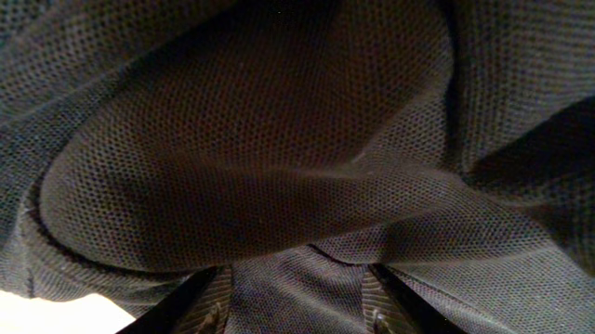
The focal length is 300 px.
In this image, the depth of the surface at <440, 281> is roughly 10 cm.
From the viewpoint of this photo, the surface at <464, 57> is 7 cm away.
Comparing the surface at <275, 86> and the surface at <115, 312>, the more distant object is the surface at <115, 312>.
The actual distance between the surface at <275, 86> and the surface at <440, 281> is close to 8 cm.
